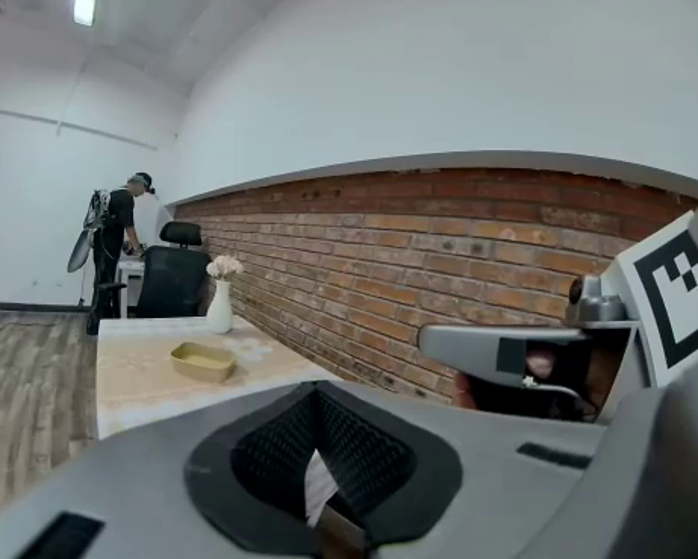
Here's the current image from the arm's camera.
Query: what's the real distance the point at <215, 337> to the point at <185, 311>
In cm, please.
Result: About 54.4 centimetres apart.
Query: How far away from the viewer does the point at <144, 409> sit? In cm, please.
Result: I'd estimate 30.7 centimetres.
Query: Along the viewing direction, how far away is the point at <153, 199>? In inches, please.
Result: Close to 83.1 inches.
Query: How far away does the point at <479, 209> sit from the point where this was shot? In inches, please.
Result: It's 25.0 inches away.
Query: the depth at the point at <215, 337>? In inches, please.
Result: 29.0 inches.
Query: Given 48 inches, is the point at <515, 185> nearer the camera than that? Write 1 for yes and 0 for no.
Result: 1
